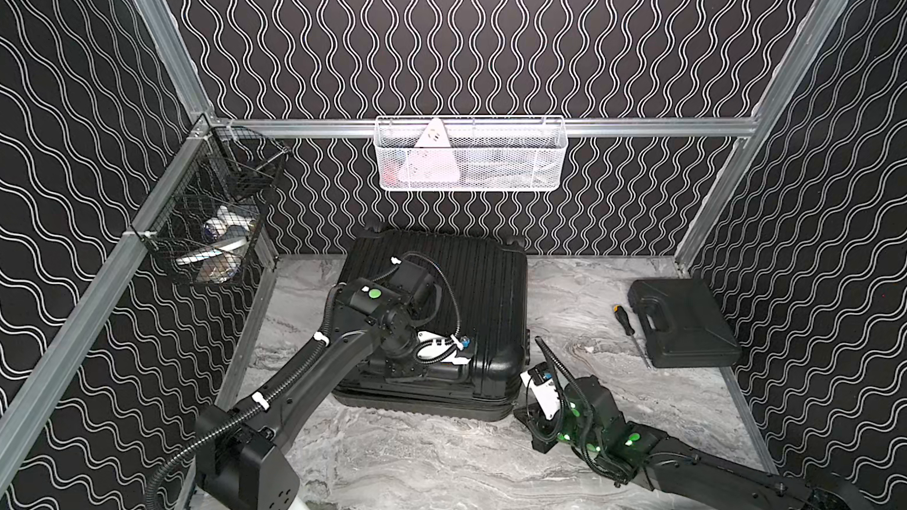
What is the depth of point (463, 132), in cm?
93.3
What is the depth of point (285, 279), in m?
1.18
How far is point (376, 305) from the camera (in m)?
0.55
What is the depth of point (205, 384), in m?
0.97
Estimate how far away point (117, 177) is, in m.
0.70
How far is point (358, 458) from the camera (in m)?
0.88
